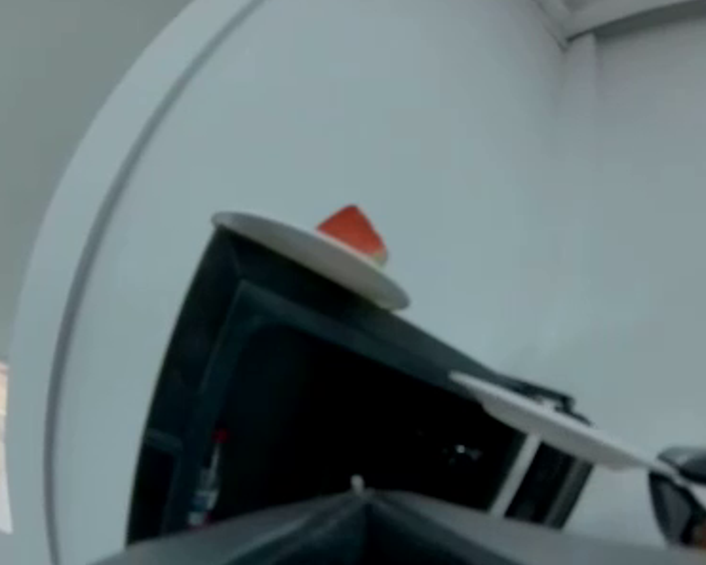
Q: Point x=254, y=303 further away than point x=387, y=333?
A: nope
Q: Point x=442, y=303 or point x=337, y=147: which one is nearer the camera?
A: point x=337, y=147
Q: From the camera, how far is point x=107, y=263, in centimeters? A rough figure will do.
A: 39
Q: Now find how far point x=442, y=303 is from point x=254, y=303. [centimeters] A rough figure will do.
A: 56
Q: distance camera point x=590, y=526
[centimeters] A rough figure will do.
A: 34
